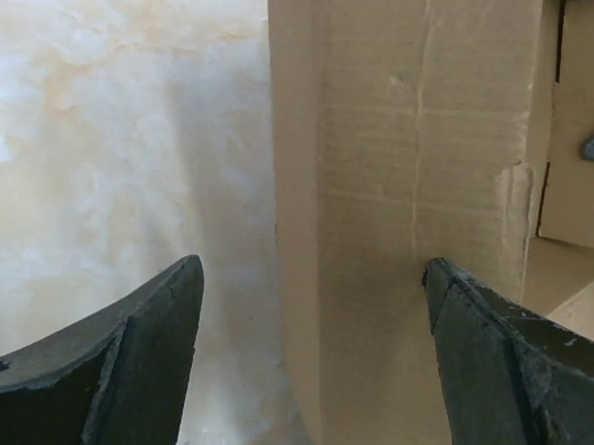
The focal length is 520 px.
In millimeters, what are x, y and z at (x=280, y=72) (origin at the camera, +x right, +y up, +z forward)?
(-6, 53, 179)

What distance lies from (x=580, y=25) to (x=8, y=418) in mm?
387

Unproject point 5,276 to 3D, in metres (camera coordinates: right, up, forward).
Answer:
(-0.134, -0.025, 0.241)

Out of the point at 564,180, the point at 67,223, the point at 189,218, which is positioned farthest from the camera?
the point at 564,180

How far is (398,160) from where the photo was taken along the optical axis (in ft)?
0.487

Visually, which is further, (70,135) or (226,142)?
(226,142)

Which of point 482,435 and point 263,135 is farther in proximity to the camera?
point 263,135

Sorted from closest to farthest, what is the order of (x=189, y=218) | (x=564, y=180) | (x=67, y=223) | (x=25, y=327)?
(x=25, y=327) → (x=67, y=223) → (x=189, y=218) → (x=564, y=180)

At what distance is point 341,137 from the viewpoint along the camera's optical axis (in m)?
0.154

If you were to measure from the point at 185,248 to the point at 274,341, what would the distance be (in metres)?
0.070

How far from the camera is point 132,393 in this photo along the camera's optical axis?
9.6 centimetres

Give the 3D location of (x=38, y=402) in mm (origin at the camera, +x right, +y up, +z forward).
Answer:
(-32, -22, 65)

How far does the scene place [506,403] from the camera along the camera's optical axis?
0.088 m

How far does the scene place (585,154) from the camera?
1.149ft

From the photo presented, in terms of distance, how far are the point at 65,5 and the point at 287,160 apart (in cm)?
20.3

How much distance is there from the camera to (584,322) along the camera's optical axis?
309 millimetres

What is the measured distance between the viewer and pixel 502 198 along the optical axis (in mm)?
138

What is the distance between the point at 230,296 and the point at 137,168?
86mm

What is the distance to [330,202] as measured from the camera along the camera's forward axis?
0.532 ft

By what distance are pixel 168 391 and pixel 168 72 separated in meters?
0.237

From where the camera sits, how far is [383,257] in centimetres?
16.0

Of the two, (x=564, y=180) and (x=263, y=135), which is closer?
(x=263, y=135)

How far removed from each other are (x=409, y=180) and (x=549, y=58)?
0.260 metres
